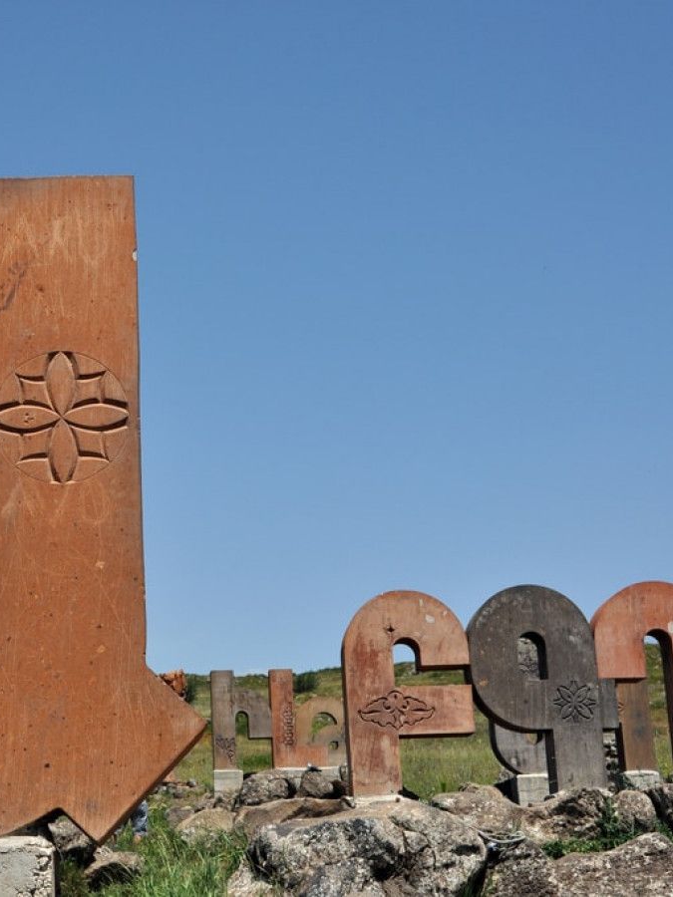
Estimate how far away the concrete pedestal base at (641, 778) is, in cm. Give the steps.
Endpoints: (620, 780), (663, 780)
Real size: about 36.5 cm
Size in pixels = 663 - 620 = 43 px
Focal length: about 1310 px
Distance from the camera = focal length * real size / size in pixels = 1310 * 36.5 / 43 = 1112.0 cm
